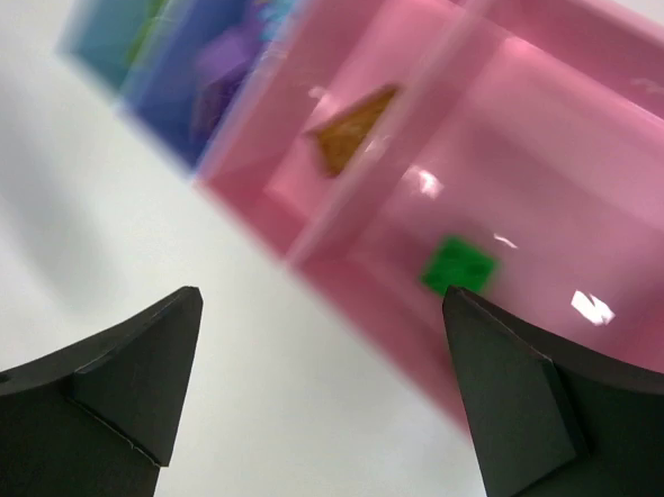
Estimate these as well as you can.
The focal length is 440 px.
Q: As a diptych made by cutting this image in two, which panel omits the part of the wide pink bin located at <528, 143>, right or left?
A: left
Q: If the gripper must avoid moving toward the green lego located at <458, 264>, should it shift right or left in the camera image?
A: left
